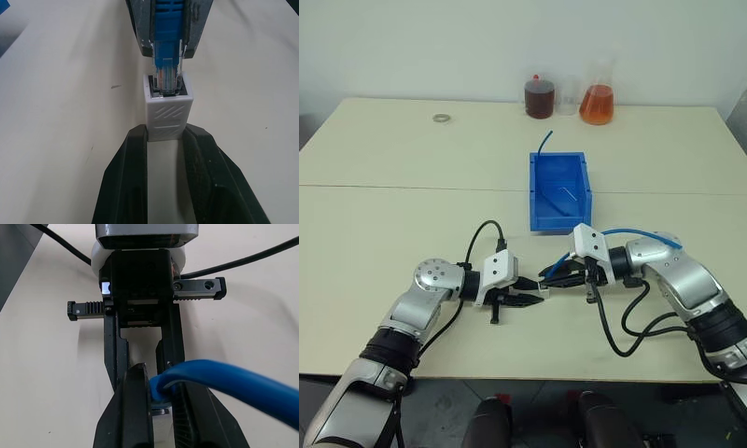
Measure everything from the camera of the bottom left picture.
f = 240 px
[request] What distance separates the spot at pixel (66, 350) from the camera?
[reply] Around 0.178 m.
[request] Where along the depth axis is the spot at pixel (152, 403), counting from the camera?
[reply] The spot at pixel (152, 403) sits about 0.085 m away.
[request] Quick one: depth of the spot at pixel (209, 335)?
[reply] It's roughly 0.193 m from the lens.
